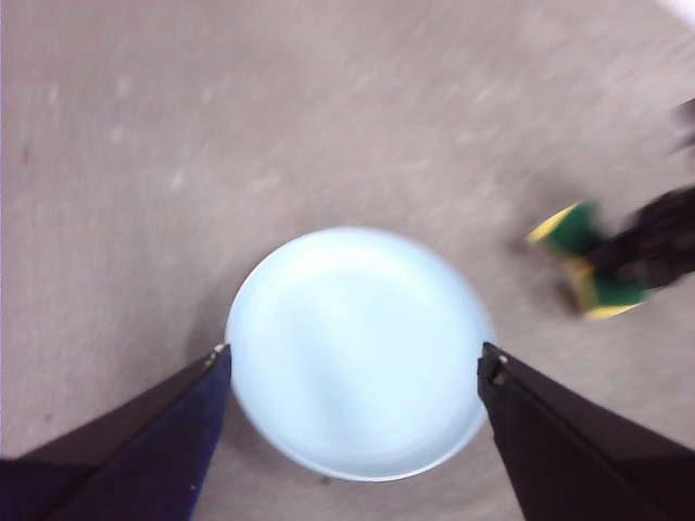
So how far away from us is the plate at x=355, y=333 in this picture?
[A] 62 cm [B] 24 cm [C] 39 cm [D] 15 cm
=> C
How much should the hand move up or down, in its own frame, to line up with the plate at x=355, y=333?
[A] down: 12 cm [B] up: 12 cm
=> A
